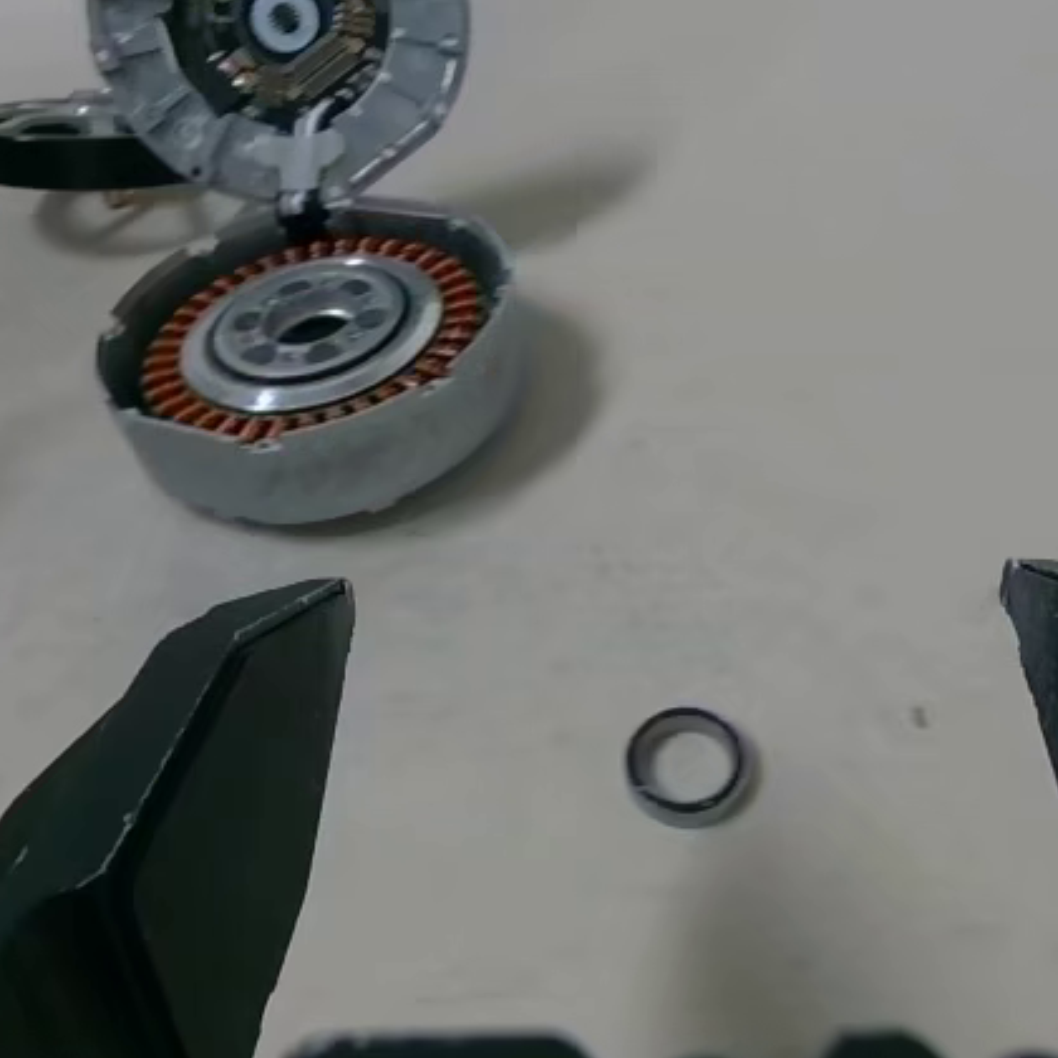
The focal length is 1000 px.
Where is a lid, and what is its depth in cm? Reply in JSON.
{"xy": [283, 36], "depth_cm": 24.0}
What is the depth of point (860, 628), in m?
0.174
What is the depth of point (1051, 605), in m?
0.094
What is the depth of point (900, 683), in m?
0.166
